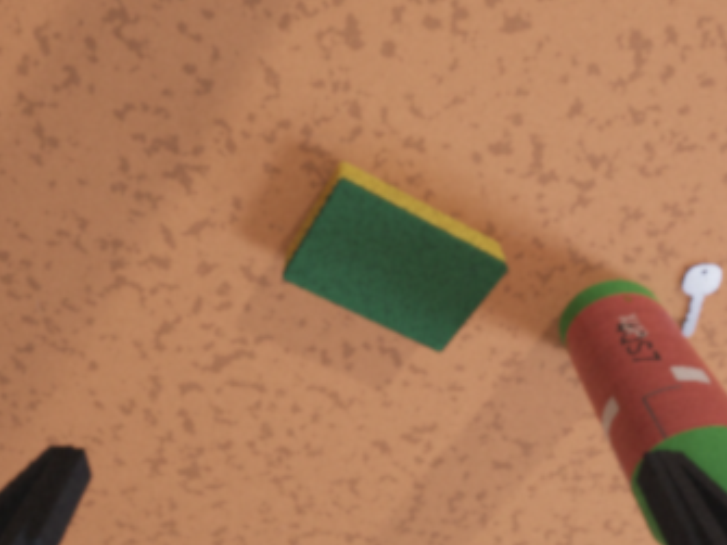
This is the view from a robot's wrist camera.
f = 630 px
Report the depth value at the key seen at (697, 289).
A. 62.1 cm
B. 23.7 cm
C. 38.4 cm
C. 38.4 cm

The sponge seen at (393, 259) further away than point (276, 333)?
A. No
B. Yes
A. No

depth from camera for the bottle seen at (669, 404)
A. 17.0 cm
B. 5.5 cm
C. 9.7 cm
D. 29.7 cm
D. 29.7 cm

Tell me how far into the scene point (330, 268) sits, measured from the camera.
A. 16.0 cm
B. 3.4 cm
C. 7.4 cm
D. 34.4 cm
D. 34.4 cm

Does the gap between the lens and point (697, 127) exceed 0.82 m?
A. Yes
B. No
B. No

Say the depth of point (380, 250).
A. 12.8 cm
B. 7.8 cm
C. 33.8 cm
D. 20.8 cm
C. 33.8 cm

